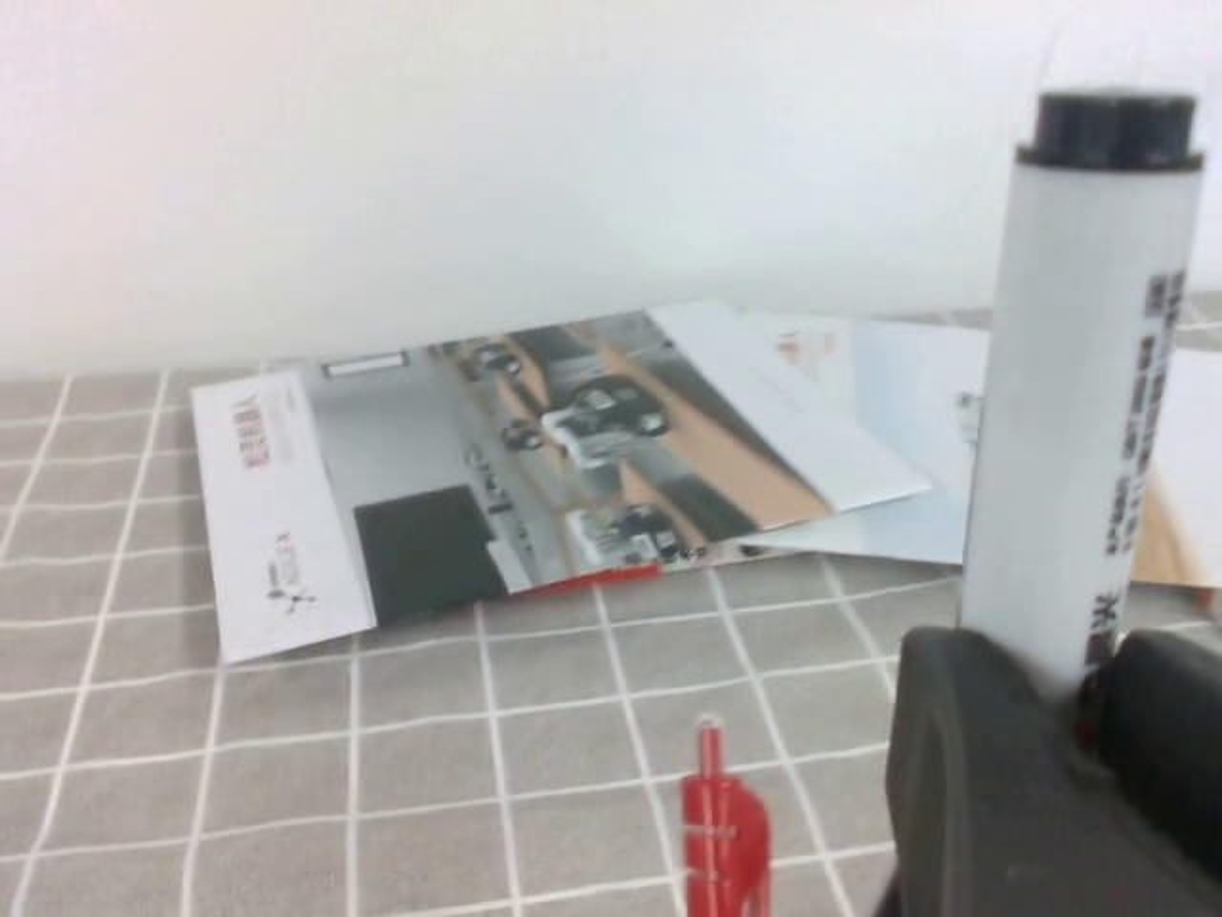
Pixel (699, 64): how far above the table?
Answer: ~12.7 centimetres.
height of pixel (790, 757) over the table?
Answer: ~0.0 centimetres.
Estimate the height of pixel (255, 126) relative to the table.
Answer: ~11.5 centimetres.
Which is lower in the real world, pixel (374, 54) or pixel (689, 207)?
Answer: Pixel (689, 207).
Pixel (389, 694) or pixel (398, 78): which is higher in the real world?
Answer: Pixel (398, 78).
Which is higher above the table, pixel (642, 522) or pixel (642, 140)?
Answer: Pixel (642, 140).
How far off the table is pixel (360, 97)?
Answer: ~12.5 centimetres.
